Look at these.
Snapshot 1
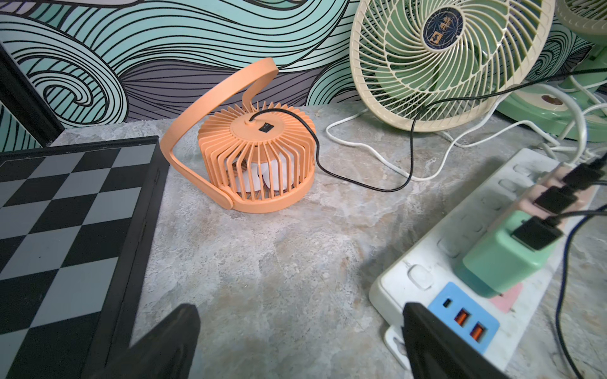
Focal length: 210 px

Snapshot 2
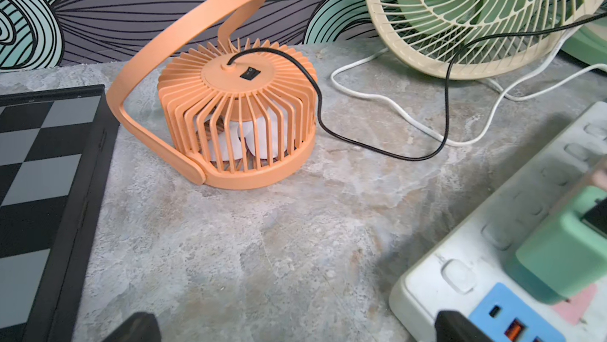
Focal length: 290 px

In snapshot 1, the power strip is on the right.
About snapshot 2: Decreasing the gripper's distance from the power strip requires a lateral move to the right.
